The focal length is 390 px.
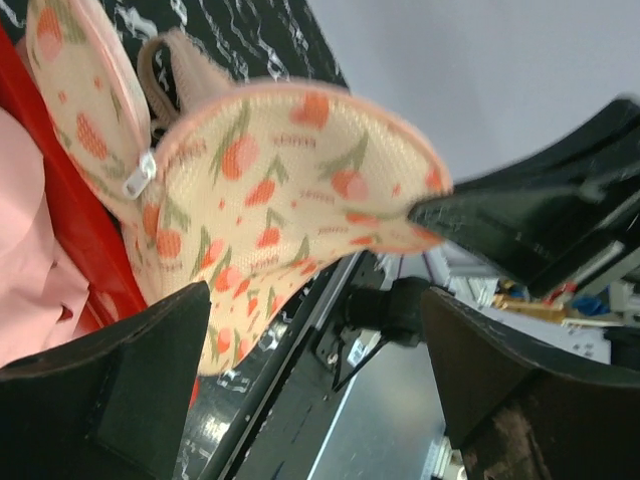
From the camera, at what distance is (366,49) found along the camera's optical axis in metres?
0.620

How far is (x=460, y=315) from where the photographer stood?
4.32 inches

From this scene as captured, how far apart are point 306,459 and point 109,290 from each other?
364mm

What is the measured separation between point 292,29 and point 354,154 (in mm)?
407

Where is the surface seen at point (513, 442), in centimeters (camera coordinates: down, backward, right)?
(4.1, -7.8, 3.9)

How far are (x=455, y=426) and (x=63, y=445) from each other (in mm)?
96

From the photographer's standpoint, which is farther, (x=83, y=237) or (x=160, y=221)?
(x=83, y=237)

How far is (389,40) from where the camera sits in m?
0.596

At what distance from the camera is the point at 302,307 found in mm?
522

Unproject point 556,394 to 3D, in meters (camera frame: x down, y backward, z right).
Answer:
(0.026, -0.065, 0.040)

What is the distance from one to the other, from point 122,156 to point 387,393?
612 mm

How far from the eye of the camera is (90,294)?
1.018 feet

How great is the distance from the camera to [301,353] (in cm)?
50.9

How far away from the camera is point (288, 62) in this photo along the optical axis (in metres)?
0.511

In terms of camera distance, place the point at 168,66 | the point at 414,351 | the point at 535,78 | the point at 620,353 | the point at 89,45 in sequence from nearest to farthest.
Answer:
1. the point at 89,45
2. the point at 168,66
3. the point at 620,353
4. the point at 535,78
5. the point at 414,351

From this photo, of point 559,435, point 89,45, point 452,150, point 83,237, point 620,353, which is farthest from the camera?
point 452,150

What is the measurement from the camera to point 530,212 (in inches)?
7.93

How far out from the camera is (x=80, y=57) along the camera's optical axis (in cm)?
16.8

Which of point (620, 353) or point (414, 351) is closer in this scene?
point (620, 353)

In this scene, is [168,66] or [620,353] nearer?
[168,66]

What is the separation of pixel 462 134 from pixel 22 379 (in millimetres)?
693

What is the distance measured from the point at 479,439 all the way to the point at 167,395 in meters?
0.083

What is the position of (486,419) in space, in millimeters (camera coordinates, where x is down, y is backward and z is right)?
(42, -91, 39)
